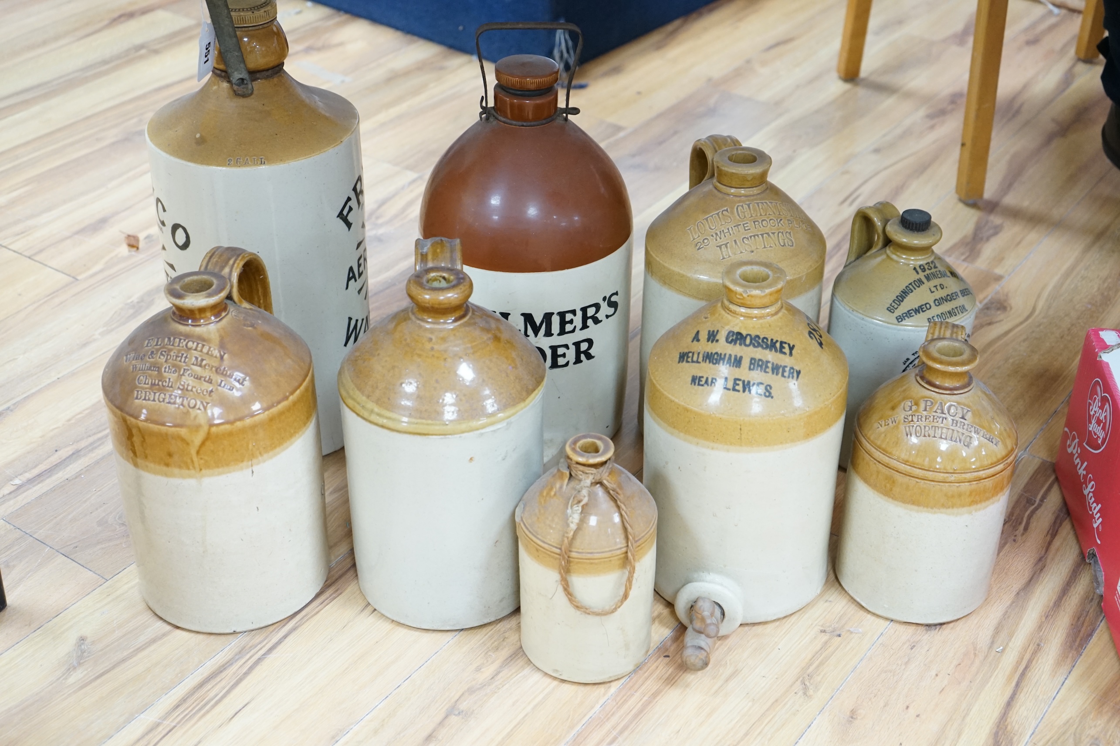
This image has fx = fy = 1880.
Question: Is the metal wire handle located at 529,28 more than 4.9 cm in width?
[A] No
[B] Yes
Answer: B

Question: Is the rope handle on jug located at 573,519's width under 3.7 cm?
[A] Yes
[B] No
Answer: B

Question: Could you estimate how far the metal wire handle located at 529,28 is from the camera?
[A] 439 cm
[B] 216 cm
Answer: B

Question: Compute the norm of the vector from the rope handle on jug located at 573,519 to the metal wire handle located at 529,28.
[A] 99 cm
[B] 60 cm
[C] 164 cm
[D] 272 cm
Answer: B

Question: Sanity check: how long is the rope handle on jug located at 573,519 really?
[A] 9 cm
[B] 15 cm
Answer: B

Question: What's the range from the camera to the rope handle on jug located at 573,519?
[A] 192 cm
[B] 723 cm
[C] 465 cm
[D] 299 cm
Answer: A

